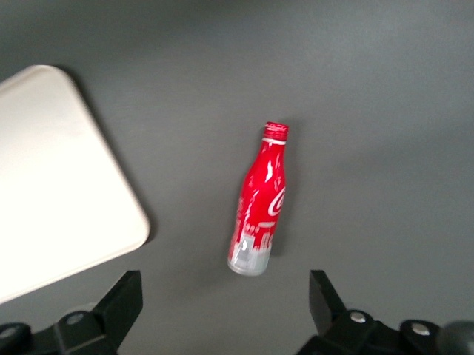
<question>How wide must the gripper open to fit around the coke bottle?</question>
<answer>53 mm.</answer>
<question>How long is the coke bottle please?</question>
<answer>188 mm.</answer>
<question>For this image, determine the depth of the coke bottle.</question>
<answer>330 mm.</answer>
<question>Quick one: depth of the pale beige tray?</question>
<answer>388 mm.</answer>
